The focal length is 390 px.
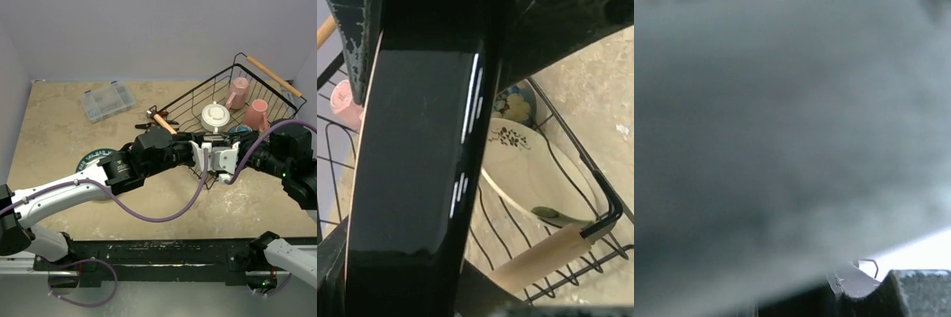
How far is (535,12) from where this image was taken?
6.5 cm

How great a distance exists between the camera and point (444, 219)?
0.07m

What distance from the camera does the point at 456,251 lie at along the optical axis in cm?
7.2

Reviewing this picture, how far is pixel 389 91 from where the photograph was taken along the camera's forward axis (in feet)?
0.23

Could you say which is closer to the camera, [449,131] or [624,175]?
[449,131]

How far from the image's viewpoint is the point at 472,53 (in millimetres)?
69

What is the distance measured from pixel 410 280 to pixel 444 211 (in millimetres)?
15

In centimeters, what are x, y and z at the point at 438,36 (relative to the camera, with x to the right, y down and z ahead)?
(-0.7, -2.2, 6.9)

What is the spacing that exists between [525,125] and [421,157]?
41.9 centimetres

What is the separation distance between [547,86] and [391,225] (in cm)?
48.5

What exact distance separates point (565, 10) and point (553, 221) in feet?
1.09

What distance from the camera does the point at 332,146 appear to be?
0.71 metres

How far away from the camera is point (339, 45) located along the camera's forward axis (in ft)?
2.40

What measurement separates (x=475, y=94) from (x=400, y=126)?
15 mm

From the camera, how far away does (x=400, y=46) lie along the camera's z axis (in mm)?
70

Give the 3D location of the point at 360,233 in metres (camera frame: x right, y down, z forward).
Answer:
(-0.022, 0.014, 0.072)

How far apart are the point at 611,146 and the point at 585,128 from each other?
1.53 inches

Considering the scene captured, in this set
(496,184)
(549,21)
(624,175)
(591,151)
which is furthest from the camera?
(591,151)

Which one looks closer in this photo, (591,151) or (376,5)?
(376,5)

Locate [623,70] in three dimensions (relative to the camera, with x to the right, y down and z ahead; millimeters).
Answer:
(168, -102, 480)

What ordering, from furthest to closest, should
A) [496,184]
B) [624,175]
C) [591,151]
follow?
[591,151] → [624,175] → [496,184]

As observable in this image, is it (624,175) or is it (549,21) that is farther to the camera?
(624,175)

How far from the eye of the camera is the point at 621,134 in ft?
1.49
